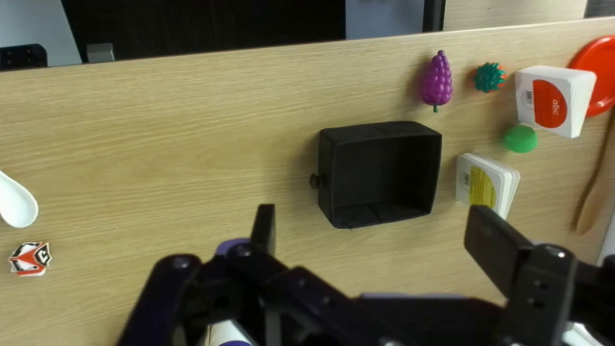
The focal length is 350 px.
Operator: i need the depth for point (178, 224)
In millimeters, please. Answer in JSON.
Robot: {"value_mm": 533}
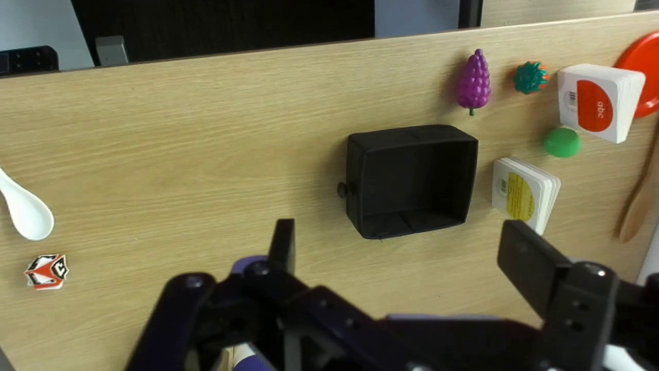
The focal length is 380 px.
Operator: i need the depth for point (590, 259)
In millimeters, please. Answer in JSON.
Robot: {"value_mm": 784}
